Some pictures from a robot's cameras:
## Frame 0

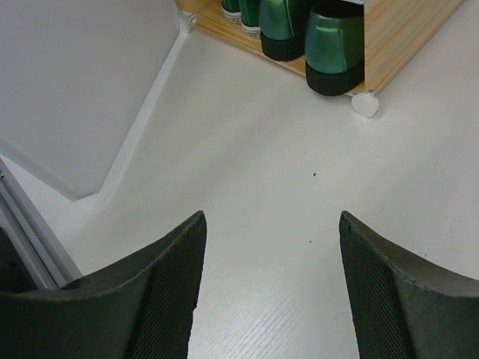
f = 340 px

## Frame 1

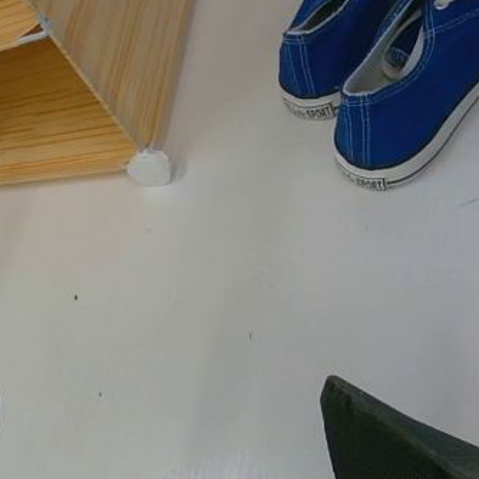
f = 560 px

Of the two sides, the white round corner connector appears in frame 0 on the right.
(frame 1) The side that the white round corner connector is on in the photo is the left.
